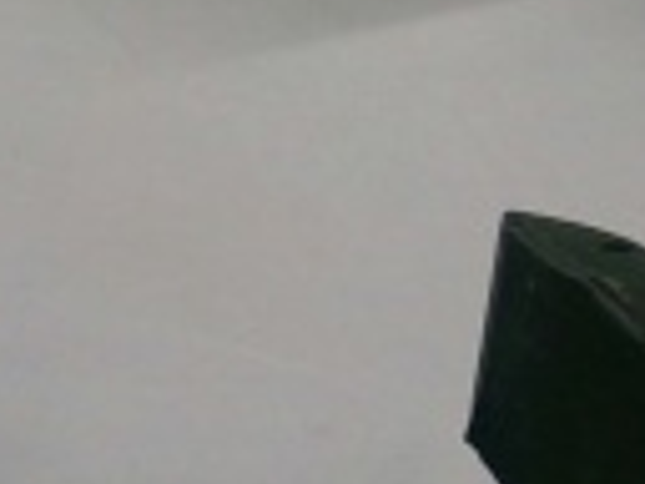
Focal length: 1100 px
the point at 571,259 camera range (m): 0.101
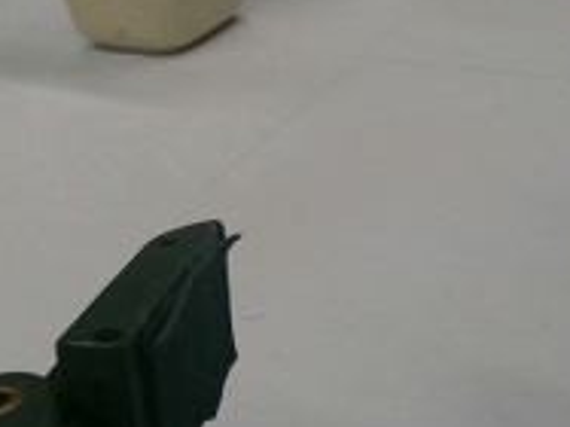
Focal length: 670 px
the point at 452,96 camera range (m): 0.297
